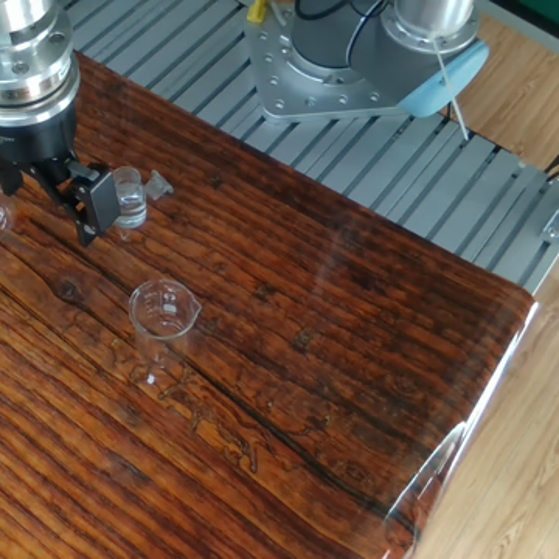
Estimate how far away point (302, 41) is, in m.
0.98
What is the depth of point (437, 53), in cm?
82.7
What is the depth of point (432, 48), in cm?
82.4
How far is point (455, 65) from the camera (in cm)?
84.4
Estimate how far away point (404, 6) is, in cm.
80.7
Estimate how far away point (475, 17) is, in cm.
80.9
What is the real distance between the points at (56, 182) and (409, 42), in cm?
48.8
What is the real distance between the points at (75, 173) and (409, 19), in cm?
47.9
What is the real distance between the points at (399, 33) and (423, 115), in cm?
11.6
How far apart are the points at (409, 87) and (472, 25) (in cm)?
9.7
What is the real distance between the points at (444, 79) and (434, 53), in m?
0.04
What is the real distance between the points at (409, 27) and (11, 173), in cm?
48.9
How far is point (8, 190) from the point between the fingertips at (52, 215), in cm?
4.6
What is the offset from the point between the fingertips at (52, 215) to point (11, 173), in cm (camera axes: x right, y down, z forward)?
-3.5, -3.7, -0.8
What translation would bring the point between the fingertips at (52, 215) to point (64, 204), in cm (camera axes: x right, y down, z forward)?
2.4, -0.2, -7.3
